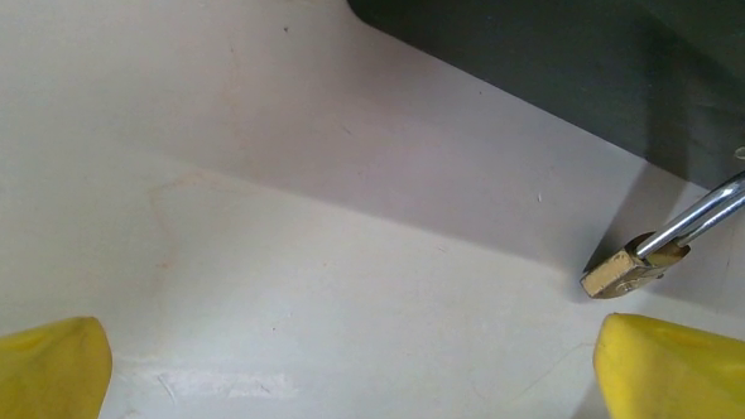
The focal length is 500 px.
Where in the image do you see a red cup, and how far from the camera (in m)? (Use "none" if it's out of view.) none
